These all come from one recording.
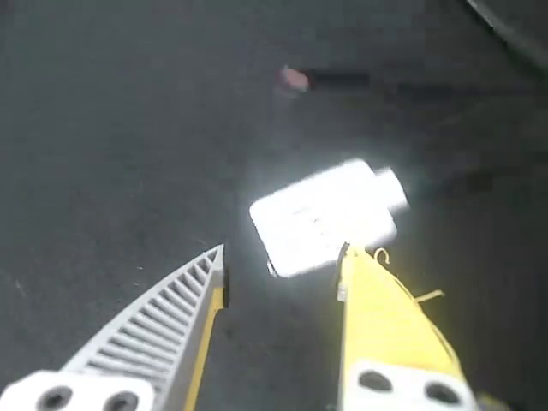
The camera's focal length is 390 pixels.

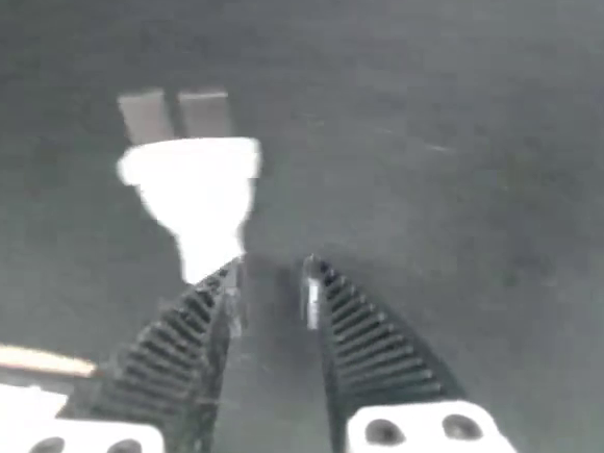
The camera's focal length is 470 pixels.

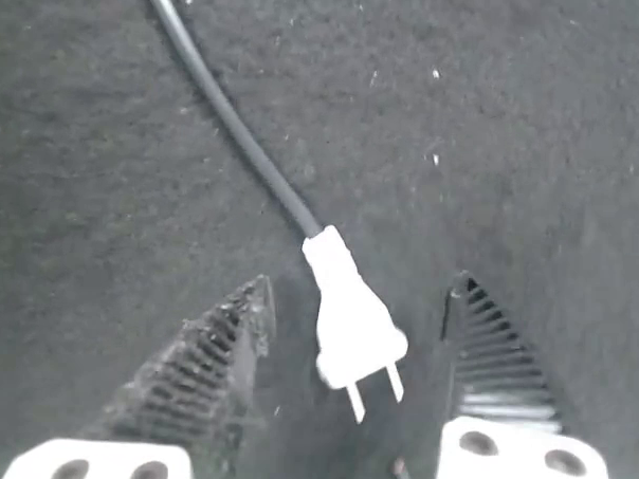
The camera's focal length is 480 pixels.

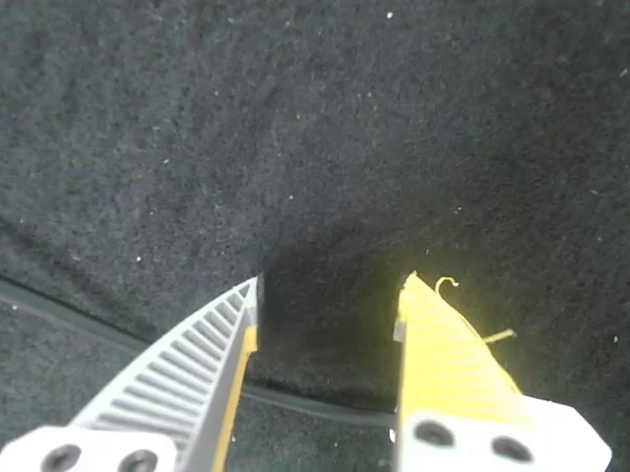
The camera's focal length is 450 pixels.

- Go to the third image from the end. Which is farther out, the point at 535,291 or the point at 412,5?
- The point at 535,291
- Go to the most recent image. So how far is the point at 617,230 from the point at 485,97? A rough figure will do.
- 5 centimeters
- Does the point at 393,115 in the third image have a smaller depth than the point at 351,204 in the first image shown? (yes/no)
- Yes
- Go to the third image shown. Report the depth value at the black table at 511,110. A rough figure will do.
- 14 centimeters
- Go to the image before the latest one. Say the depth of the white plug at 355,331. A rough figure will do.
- 12 centimeters
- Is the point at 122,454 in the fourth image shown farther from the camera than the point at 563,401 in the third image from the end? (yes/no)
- No
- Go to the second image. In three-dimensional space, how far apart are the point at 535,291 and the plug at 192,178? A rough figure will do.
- 10 centimeters
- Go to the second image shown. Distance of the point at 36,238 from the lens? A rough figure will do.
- 12 centimeters
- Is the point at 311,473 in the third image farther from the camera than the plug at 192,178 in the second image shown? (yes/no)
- Yes
